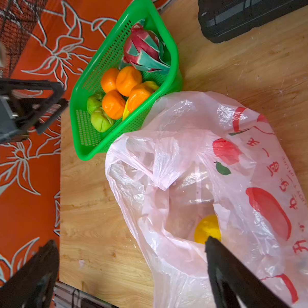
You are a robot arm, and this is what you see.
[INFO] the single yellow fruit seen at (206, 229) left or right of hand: right
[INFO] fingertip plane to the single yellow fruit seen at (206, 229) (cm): 12.3
